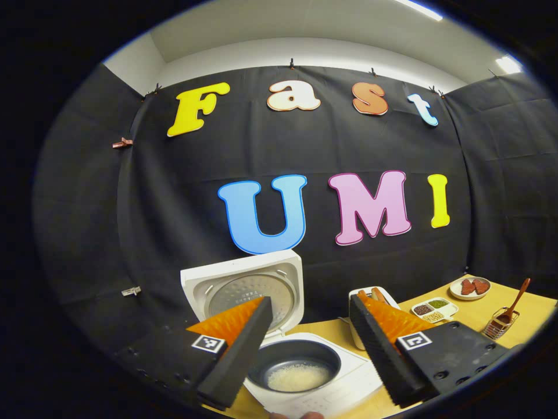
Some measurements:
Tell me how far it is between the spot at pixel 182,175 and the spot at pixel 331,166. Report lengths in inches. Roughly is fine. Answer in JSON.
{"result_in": 23}
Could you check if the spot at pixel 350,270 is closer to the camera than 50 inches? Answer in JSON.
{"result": true}
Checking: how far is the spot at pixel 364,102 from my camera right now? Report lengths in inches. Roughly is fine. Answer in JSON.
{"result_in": 26}
